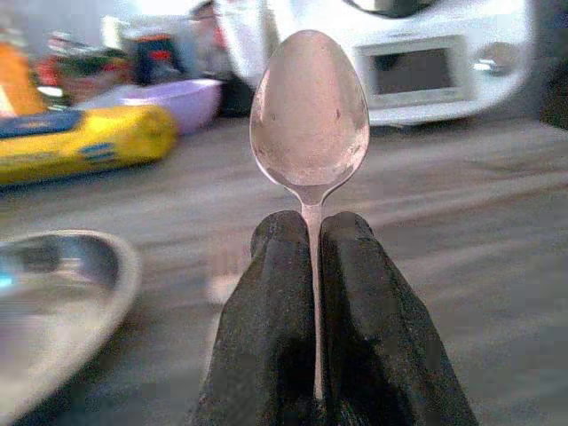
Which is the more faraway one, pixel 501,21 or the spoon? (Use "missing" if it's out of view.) pixel 501,21
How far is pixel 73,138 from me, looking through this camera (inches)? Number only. 15.0
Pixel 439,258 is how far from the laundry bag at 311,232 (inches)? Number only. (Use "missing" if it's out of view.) missing
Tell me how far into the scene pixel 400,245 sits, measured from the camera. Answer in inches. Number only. 9.3
